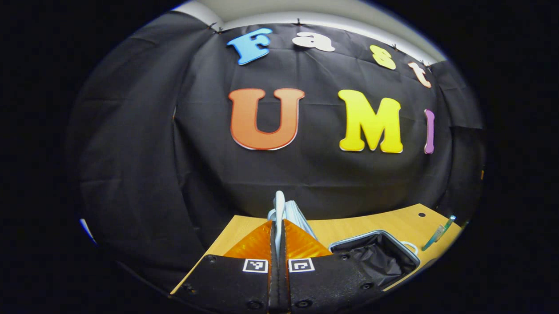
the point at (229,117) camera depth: 546 mm
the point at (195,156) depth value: 535 mm
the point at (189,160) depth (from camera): 533 mm
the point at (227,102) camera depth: 543 mm
